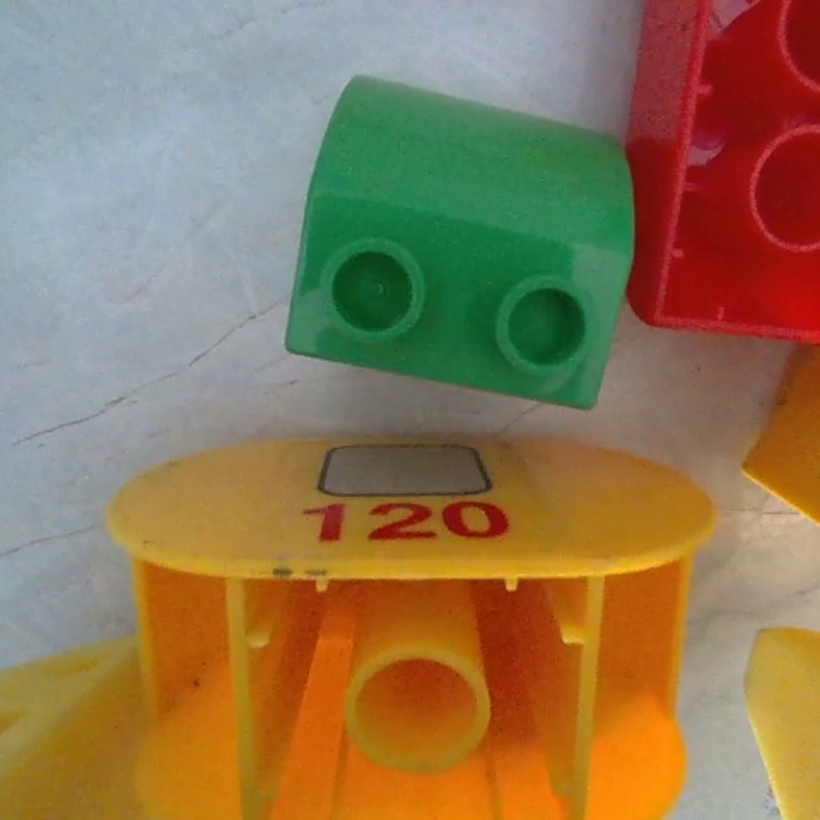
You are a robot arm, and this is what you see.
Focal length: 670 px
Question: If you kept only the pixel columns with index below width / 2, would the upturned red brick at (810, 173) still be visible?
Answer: no

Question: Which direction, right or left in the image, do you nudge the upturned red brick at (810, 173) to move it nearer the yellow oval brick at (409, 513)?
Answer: left

